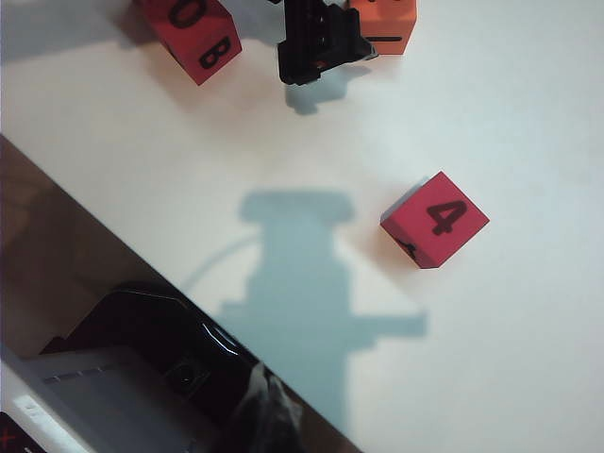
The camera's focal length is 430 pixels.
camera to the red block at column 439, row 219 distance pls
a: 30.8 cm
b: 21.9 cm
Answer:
a
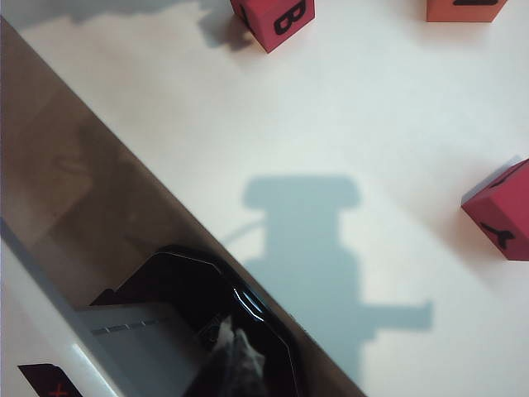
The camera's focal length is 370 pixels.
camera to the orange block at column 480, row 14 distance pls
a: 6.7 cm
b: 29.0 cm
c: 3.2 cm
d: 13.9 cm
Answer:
b
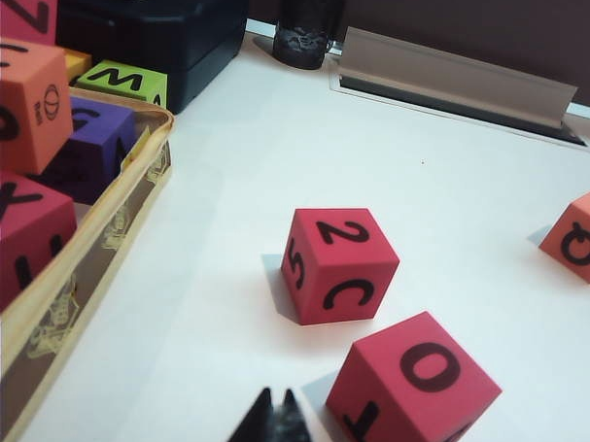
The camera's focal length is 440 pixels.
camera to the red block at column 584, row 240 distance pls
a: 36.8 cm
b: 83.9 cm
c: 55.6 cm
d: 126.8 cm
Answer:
a
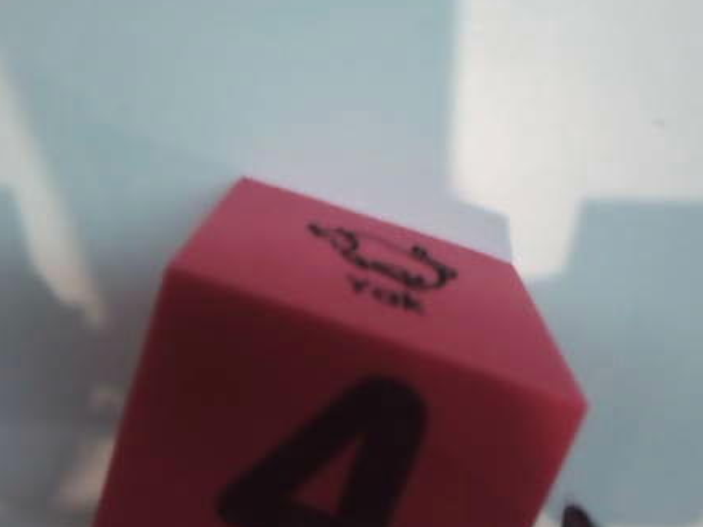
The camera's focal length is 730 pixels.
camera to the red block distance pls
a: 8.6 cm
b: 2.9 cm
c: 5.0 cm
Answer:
a
